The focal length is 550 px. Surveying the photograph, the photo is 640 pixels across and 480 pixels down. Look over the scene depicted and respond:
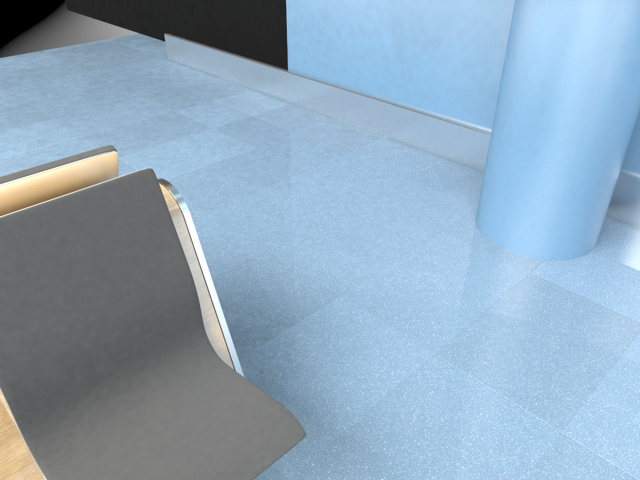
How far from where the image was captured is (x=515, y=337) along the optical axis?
216cm

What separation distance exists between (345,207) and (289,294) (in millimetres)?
806

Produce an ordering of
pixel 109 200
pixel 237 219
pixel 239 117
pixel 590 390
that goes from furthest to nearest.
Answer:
1. pixel 239 117
2. pixel 237 219
3. pixel 590 390
4. pixel 109 200

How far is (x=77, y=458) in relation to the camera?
1.26m

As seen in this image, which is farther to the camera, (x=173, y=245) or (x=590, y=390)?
(x=590, y=390)

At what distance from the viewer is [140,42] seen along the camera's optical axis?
613 cm

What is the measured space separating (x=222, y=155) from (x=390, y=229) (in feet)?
4.39

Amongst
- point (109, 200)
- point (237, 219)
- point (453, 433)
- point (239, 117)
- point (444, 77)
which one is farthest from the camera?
point (239, 117)

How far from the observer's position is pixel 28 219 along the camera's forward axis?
1191 mm

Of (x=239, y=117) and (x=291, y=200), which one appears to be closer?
(x=291, y=200)

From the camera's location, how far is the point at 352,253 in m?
2.64

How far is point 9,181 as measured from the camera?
1.32 m

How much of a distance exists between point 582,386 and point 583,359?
5.8 inches

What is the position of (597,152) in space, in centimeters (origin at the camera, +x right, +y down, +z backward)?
(115, -36, -231)

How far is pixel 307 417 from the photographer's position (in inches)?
72.2

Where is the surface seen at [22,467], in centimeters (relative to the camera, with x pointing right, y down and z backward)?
(-69, 52, -128)

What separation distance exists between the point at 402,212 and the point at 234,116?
71.5 inches

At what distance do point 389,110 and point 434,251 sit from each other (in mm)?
1432

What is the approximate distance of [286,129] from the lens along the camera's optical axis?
3976 mm

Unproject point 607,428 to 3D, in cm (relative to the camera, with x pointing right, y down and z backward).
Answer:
(93, 61, -180)

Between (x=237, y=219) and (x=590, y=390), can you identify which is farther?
(x=237, y=219)

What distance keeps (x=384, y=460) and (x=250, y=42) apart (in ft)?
14.1

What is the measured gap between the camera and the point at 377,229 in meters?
2.83
